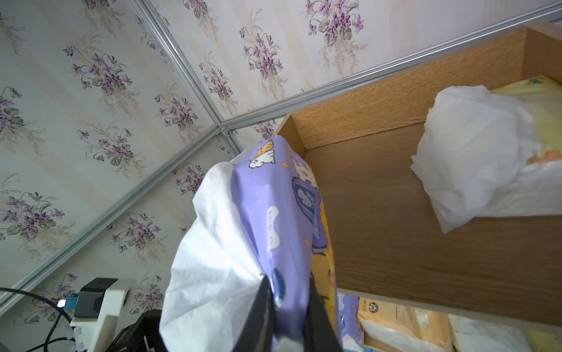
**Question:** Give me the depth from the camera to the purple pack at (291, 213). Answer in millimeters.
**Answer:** 87 mm

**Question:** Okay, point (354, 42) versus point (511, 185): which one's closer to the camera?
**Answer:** point (511, 185)

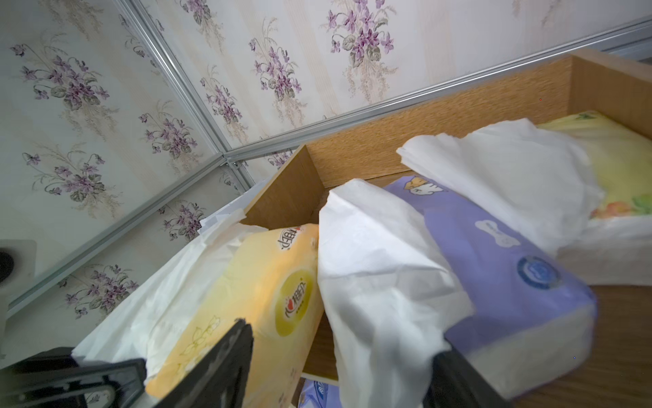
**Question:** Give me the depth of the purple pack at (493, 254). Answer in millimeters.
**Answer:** 108 mm

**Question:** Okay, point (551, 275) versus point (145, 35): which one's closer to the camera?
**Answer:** point (551, 275)

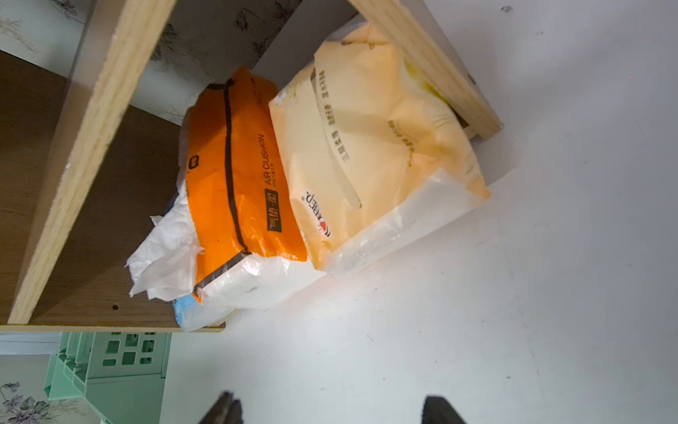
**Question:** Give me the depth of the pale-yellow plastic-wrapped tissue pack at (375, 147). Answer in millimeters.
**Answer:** 155 mm

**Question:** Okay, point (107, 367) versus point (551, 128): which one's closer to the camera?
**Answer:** point (551, 128)

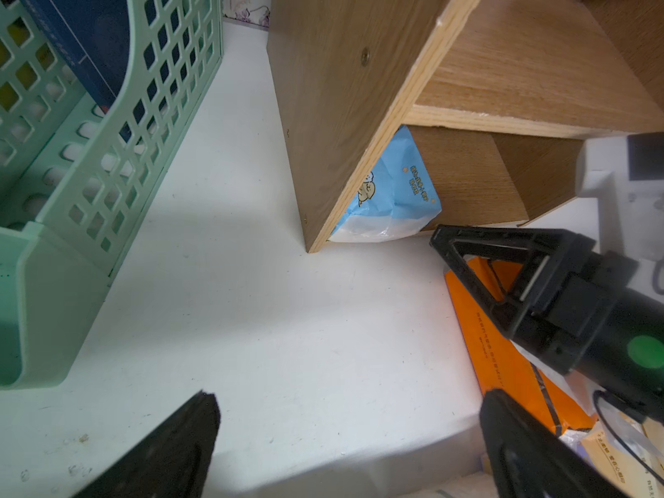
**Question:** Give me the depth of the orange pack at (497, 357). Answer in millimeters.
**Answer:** 253 mm

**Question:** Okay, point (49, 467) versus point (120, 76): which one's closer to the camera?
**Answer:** point (49, 467)

